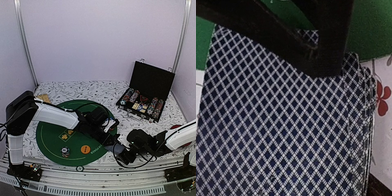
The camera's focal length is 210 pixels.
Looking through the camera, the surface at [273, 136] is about 7.5 cm away.
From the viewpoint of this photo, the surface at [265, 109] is 7.7 cm away.
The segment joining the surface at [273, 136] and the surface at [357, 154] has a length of 3.2 cm.
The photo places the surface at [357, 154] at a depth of 7.5 cm.
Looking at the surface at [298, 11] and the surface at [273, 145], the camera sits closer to the surface at [273, 145].
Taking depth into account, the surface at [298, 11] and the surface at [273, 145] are 7.6 cm apart.
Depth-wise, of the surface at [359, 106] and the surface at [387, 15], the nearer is the surface at [359, 106].
